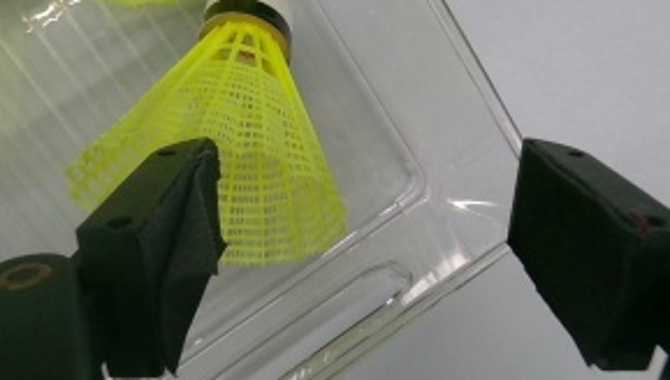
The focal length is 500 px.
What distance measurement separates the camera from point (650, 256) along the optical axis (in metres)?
0.074

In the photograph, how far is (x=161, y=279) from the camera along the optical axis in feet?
0.268

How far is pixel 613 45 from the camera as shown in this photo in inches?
7.67

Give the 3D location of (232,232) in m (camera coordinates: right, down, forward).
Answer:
(-0.033, 0.014, 0.165)

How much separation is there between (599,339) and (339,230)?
4.19 inches

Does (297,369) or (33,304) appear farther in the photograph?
(297,369)

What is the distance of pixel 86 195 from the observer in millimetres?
161

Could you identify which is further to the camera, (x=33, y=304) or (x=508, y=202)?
(x=508, y=202)

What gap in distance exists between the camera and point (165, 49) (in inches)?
6.49

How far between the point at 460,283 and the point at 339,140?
0.238 ft

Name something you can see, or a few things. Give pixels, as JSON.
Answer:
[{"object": "yellow shuttlecock", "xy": [246, 147]}]

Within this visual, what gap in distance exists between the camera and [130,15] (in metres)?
0.162

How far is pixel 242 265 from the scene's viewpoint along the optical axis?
17.4 cm

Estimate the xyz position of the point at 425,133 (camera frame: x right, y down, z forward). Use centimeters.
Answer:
(3.3, -2.1, 18.3)

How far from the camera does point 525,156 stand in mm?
104

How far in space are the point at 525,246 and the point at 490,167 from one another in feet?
0.295

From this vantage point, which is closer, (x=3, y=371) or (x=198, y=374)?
(x=3, y=371)

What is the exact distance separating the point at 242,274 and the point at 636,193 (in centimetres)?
12.8
